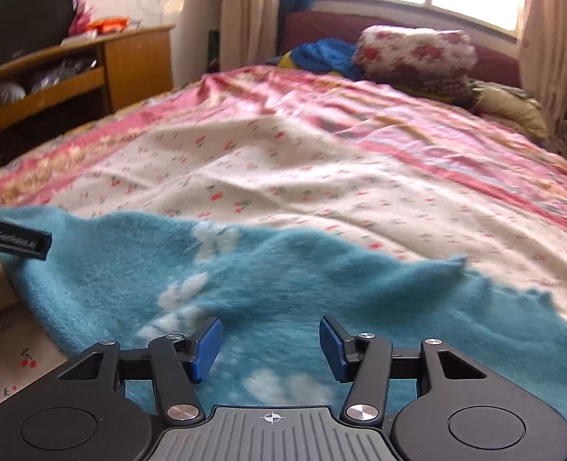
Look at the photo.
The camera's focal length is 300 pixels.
Give a pixel on a bed, and its distance along the optical axis in cm. Not visible? Then just say unknown.
column 354, row 162, 39.1 cm

In the actual world, pixel column 535, row 220 is how far from pixel column 430, row 135 (cm)?
My estimate is 27.6 cm.

I'm trying to figure out how much farther back pixel column 266, row 208 is than pixel column 497, row 309. Any idea (cm)?
About 10.1 cm.

